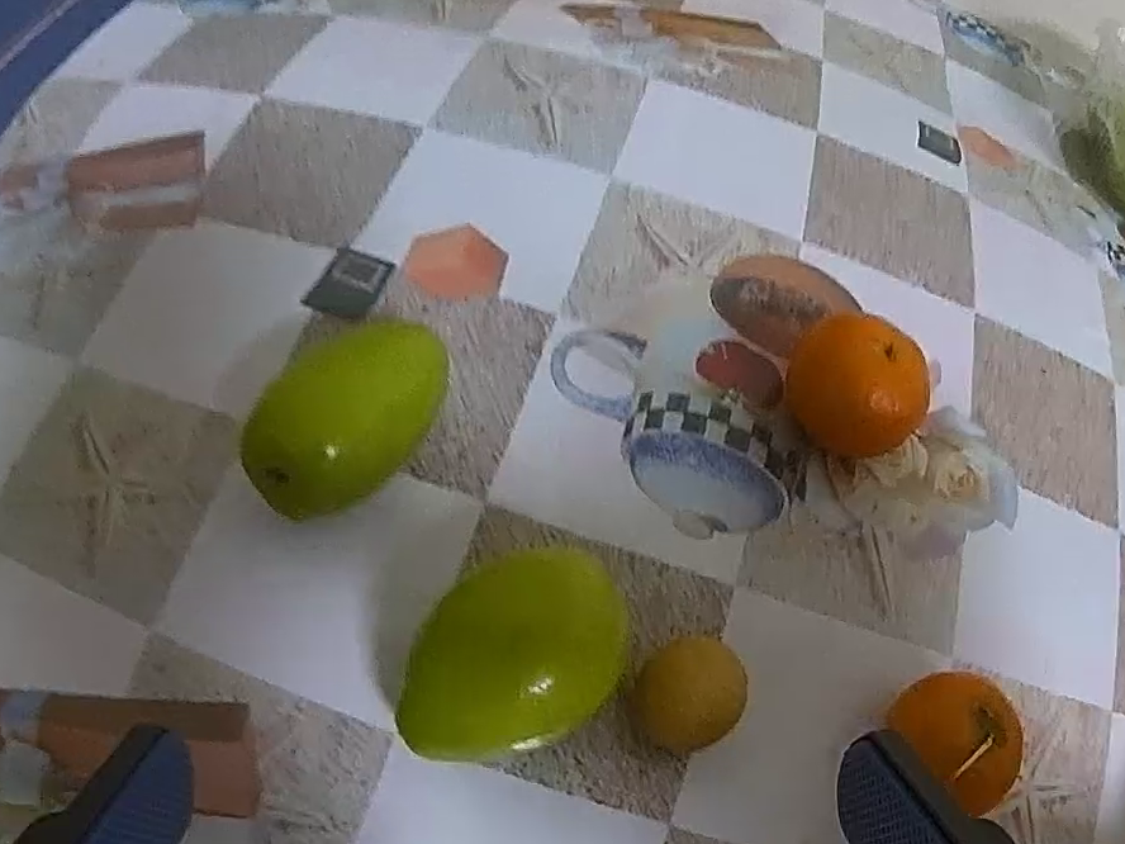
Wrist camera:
<question>Cutting a strip off one side of this photo to lose the small yellow fruit located at [688, 698] but keep the orange located at [858, 390], which side should I cut, right or left?</question>
<answer>left</answer>
<question>If you scanned the image starting at its right edge, which would you reach last, the orange located at [858, 390] or the small yellow fruit located at [688, 698]?</question>
<answer>the small yellow fruit</answer>
